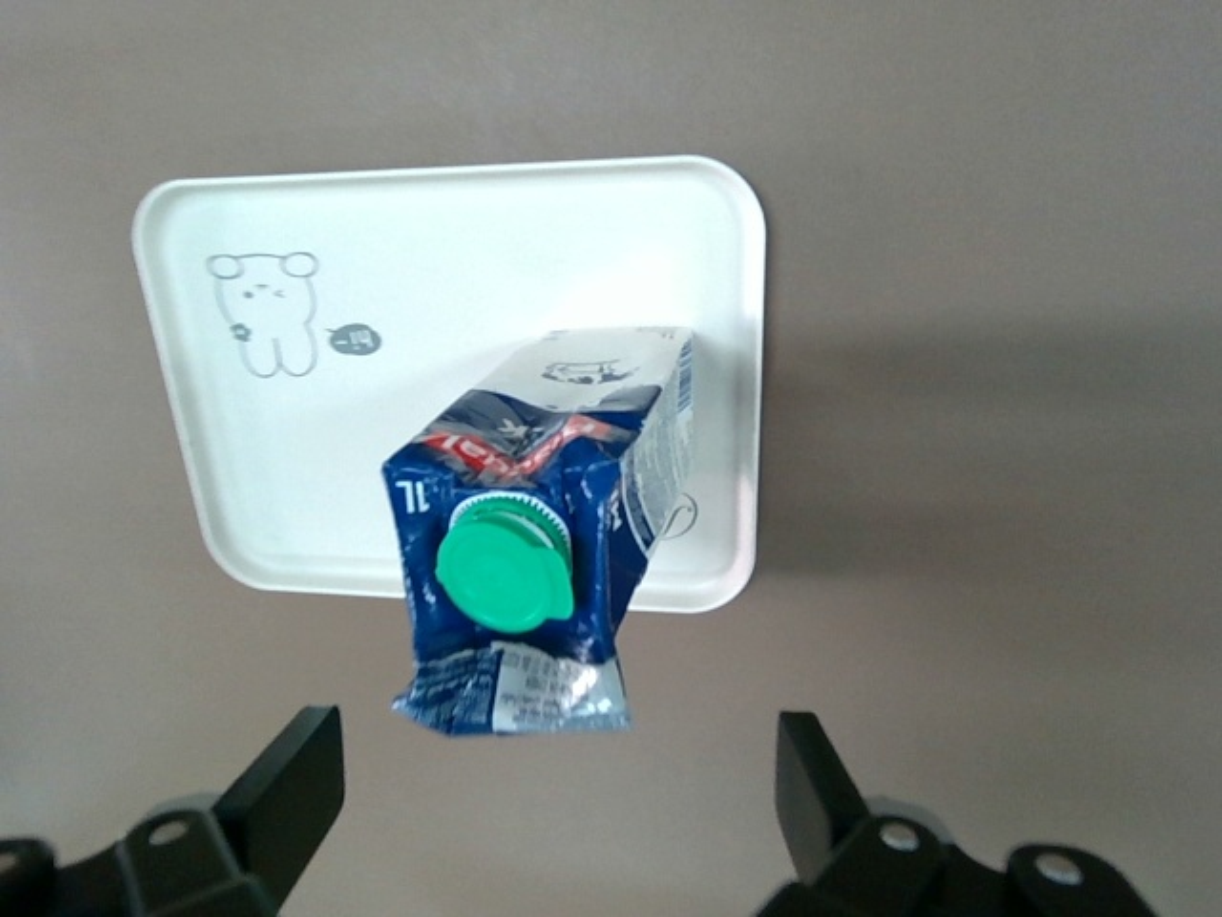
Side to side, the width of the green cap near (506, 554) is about 3.2 centimeters.
